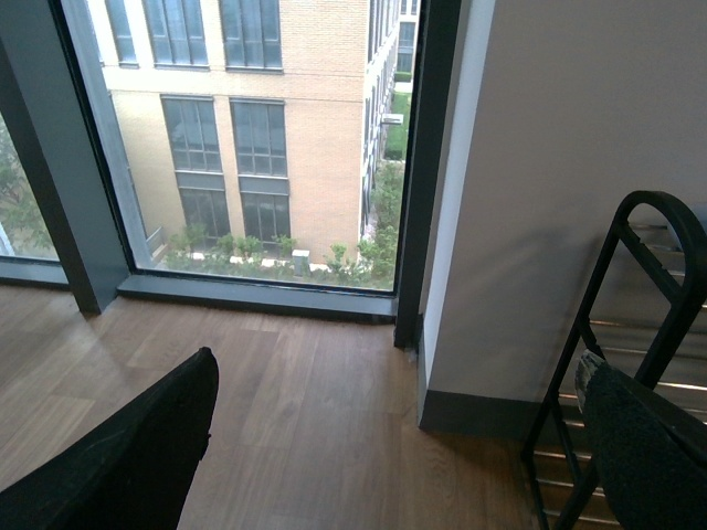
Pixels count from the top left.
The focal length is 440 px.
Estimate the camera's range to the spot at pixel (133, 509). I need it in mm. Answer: 67
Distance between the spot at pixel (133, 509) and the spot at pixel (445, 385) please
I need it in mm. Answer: 711
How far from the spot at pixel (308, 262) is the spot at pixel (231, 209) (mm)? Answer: 228
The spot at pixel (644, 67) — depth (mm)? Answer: 444
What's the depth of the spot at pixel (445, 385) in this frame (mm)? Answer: 735
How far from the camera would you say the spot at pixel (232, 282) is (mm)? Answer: 1204
